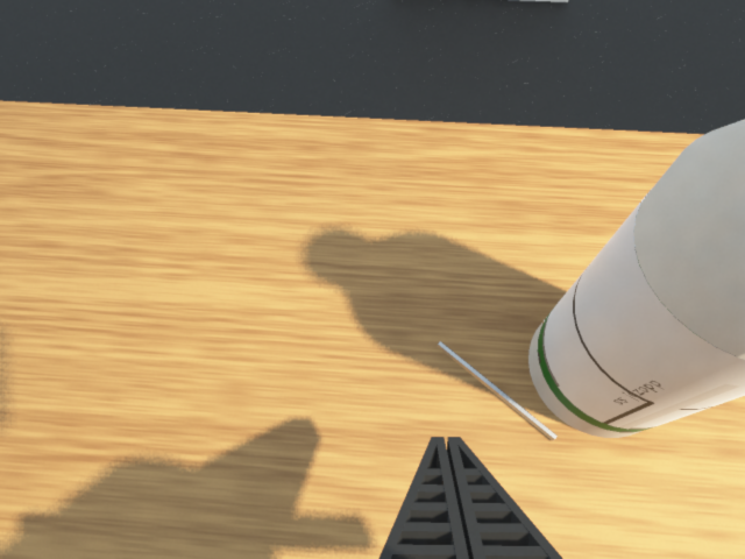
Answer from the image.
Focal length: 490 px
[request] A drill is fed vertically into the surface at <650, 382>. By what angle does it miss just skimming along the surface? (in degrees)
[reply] 0
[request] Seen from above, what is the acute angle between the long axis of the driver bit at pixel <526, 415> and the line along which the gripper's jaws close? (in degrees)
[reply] 41
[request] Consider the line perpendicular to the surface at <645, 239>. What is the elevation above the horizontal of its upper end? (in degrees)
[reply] 0
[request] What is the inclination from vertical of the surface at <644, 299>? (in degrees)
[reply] 0
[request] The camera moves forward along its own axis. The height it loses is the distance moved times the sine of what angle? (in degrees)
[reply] 63
